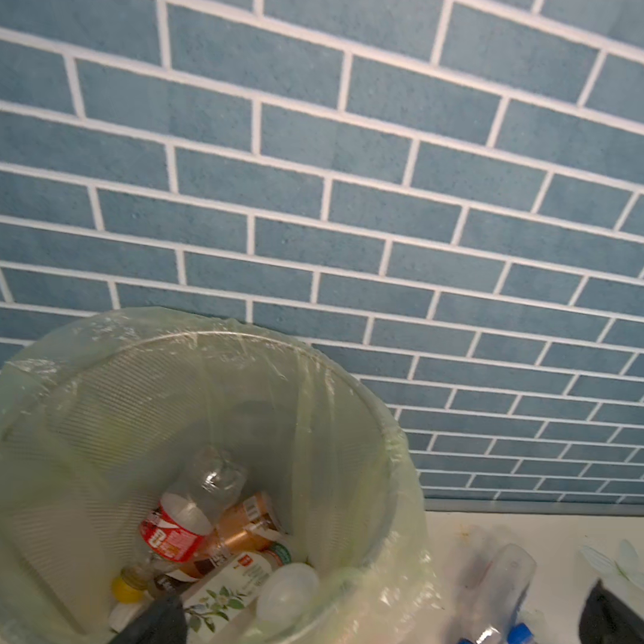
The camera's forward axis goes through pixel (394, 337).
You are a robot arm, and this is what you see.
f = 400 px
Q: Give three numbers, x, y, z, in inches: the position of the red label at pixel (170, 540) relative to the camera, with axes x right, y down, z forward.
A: (-8.2, 6.0, 15.7)
